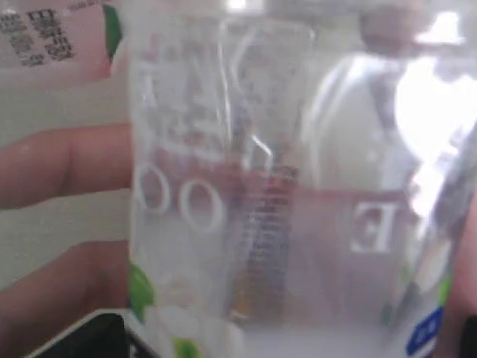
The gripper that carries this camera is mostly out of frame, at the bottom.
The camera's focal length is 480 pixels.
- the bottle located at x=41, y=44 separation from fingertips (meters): 0.093
